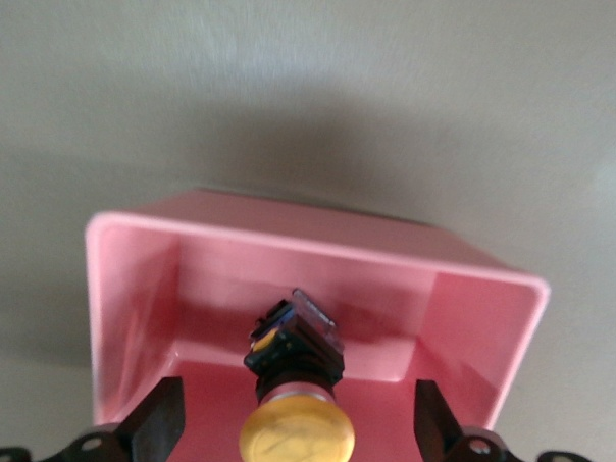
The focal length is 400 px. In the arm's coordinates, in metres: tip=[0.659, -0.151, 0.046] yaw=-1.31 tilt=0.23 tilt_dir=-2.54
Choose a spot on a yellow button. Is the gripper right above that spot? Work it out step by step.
Yellow button: pixel (296, 441)
Spot straight below the gripper: (302, 390)
Offset right in the image ≈ -0.003 m
Offset up in the image ≈ 0.008 m (as if seen from straight overhead; perspective puts the point's pixel below the landing spot)
Image right, in the arm's axes = (cos(yaw), sin(yaw)) = (cos(-1.31), sin(-1.31)) = (0.258, -0.966)
Image up, in the arm's axes = (-sin(yaw), cos(yaw)) = (0.966, 0.258)
Move = offset right × image right + offset up × image up = -0.003 × (0.258, -0.966) + 0.008 × (0.966, 0.258) = (0.007, 0.005) m
New position = tip + move = (0.659, -0.151) + (0.007, 0.005) = (0.666, -0.146) m
Distance to move = √(0.007² + 0.005²) = 0.009 m
Lined up (within 0.02 m)? 0.009 < 0.02, so yes
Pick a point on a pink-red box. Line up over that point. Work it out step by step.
Pink-red box: pixel (133, 306)
Spot straight below the gripper: (302, 390)
Offset right in the image ≈ -0.061 m
Offset up in the image ≈ 0.044 m
Image right, in the arm's axes = (cos(yaw), sin(yaw)) = (cos(-1.31), sin(-1.31)) = (0.258, -0.966)
Image up, in the arm's axes = (-sin(yaw), cos(yaw)) = (0.966, 0.258)
Move = offset right × image right + offset up × image up = -0.061 × (0.258, -0.966) + 0.044 × (0.966, 0.258) = (0.027, 0.070) m
New position = tip + move = (0.659, -0.151) + (0.027, 0.070) = (0.686, -0.081) m
Distance to move = √(0.027² + 0.070²) = 0.075 m
Lined up to begin with (within 0.02 m)? 0.075 ≥ 0.02, so no
